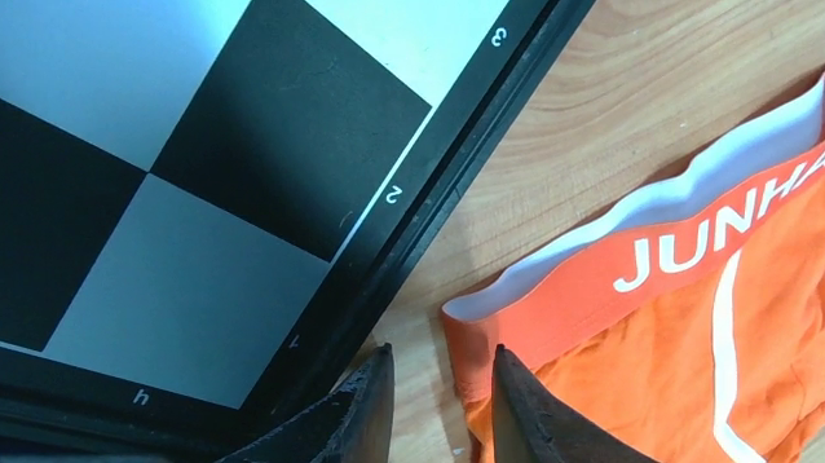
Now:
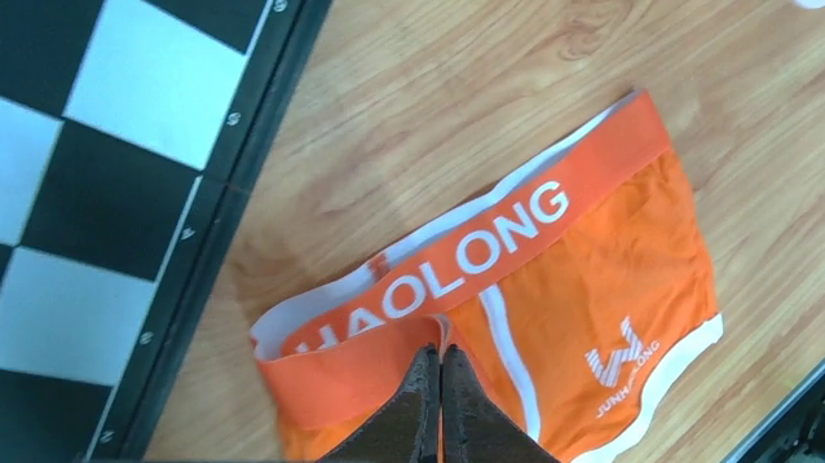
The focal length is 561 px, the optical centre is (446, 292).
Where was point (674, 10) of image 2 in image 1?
out of view
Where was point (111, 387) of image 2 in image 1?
[428, 108]
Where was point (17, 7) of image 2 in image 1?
out of view
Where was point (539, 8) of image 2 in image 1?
out of view
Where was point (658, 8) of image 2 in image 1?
out of view
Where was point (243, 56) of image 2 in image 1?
out of view
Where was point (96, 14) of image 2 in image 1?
out of view
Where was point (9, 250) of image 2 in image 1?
out of view
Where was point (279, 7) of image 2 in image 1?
out of view
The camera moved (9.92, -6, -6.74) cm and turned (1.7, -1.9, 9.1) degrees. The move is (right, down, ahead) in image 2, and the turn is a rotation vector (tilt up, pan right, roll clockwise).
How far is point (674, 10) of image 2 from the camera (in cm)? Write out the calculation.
In image 1: out of view, so can't triangulate
Depth ≈ 26.5 cm
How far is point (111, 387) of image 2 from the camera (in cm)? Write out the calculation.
In image 1: (428, 108)
Lens distortion: small
With the camera's turn undone = (428, 108) rotated by (-1.7, 1.9, -9.1) degrees = (419, 130)
Disparity in x = 419 − 111 = 308 px
Pixels from centre = 419 − 446 = -27 px
Depth = (focal length × move right − pixels from centre × move ahead) / disparity = (561 × 9.92 − (-27) × (-6.74)) / 308 = (5565.12 − 181.98) / 308 = 5383.14 / 308 = 17.5 cm
